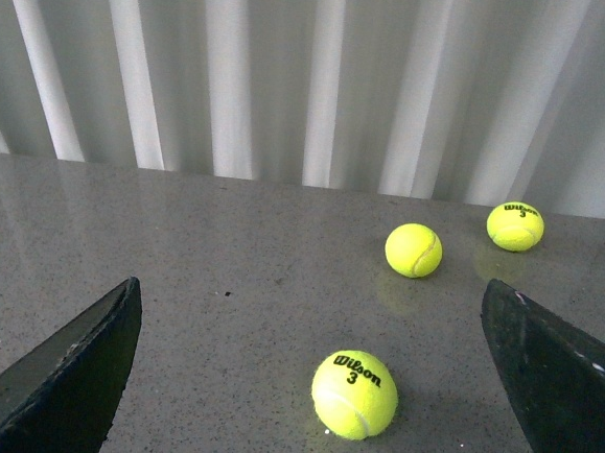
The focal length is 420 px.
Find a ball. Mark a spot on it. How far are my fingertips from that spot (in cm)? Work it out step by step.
Where the fingertips would meet: at (306, 296), depth ≈ 10.2 cm
Ball: at (355, 395), depth ≈ 32.0 cm
Forward = object depth - fingertip depth = 32.0 - 10.2 = 21.8 cm
Right of the fingertips ≈ 5.7 cm
Down from the fingertips ≈ 12.3 cm
Straight-line distance = √(forward² + right² + down²) = √(21.8² + 5.7² + 12.3²) = 25.7 cm
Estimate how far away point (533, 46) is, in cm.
55.2
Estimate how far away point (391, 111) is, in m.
0.636
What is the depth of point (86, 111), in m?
0.725
